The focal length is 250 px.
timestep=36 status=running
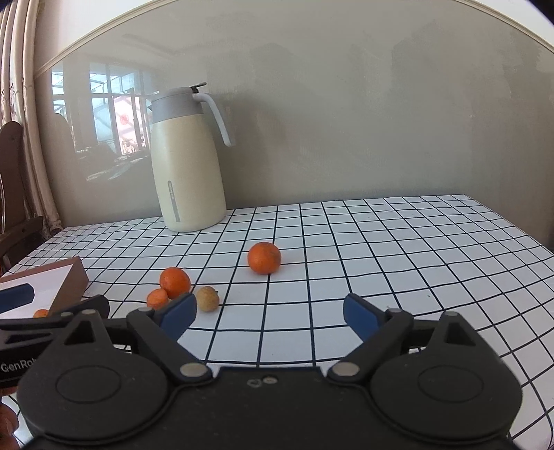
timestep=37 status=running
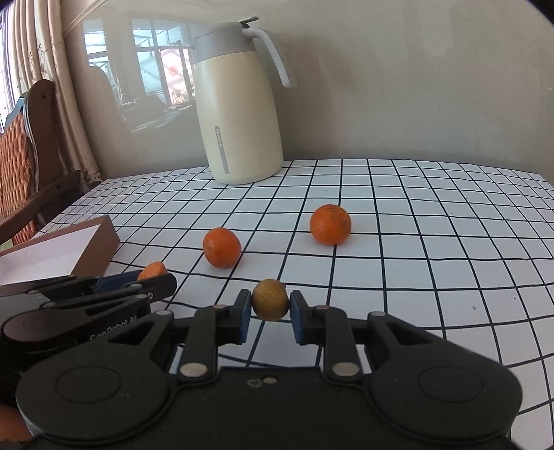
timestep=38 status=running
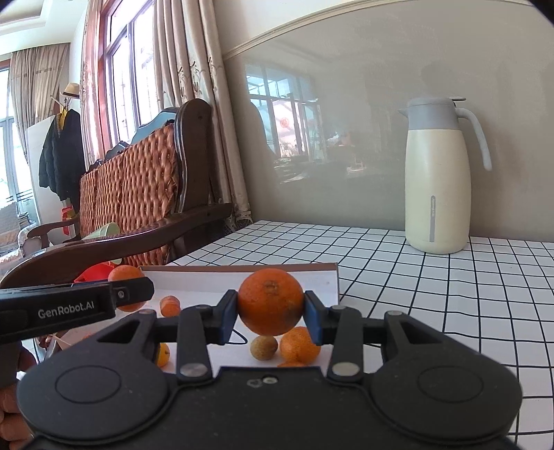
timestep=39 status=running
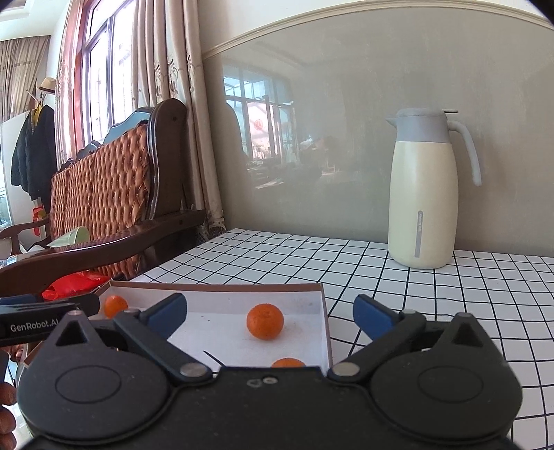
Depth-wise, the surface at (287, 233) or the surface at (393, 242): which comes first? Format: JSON {"estimate": "surface at (393, 242)"}
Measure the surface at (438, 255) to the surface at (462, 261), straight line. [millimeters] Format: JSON {"estimate_mm": 78}
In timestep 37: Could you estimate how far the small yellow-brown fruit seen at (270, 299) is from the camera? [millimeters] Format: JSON {"estimate_mm": 132}
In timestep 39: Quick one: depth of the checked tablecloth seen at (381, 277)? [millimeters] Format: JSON {"estimate_mm": 390}
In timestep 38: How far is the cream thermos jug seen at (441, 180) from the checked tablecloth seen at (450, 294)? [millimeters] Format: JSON {"estimate_mm": 184}
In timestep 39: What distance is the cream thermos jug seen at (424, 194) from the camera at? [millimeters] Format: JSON {"estimate_mm": 352}
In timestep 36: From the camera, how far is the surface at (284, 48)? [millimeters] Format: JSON {"estimate_mm": 438}
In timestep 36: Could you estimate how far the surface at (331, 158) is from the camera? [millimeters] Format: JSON {"estimate_mm": 528}
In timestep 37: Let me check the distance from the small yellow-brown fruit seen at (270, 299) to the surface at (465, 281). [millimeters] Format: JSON {"estimate_mm": 179}
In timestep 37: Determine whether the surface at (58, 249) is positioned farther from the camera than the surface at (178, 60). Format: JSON {"estimate": false}
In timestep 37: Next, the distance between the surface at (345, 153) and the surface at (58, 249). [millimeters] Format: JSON {"estimate_mm": 540}
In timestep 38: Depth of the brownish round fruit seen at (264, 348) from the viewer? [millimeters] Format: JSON {"estimate_mm": 233}
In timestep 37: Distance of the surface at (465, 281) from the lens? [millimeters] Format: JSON {"estimate_mm": 180}
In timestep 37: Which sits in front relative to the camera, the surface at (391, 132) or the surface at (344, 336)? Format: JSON {"estimate": "surface at (344, 336)"}
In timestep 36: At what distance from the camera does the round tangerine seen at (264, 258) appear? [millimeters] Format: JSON {"estimate_mm": 307}
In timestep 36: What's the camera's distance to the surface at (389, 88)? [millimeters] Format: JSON {"estimate_mm": 450}
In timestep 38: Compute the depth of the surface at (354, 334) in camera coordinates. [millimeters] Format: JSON {"estimate_mm": 74}
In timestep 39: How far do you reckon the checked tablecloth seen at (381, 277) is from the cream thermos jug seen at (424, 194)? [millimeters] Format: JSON {"estimate_mm": 151}
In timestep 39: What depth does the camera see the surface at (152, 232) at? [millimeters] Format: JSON {"estimate_mm": 566}
